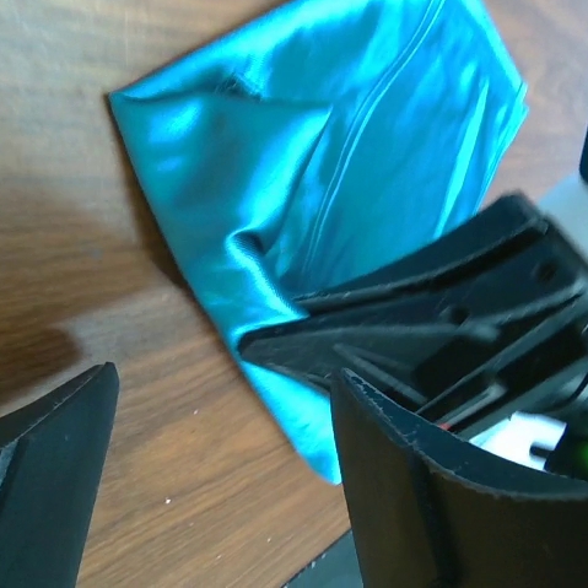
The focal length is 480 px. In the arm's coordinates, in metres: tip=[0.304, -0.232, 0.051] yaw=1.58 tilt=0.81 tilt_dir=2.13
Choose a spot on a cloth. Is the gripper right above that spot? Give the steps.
Cloth: at (336, 133)
Where the gripper would land: (153, 329)
Error right in the picture ≈ 0.096 m
Error up in the picture ≈ 0.061 m
Picture right, in the arm's axes = (cos(yaw), sin(yaw)) = (cos(1.58), sin(1.58)) = (-0.009, 1.000)
Picture up, in the arm's axes = (-sin(yaw), cos(yaw)) = (-1.000, -0.009)
Move = error right * picture right + error up * picture up = 0.096 * (-0.009, 1.000) + 0.061 * (-1.000, -0.009) = (-0.062, 0.095) m
Goal = tip + move = (0.304, -0.232) + (-0.062, 0.095) = (0.242, -0.137) m
Distance to move = sqrt((-0.062)^2 + 0.095^2) = 0.113 m
Lined up (within 0.02 m)? 0.113 >= 0.02, so no
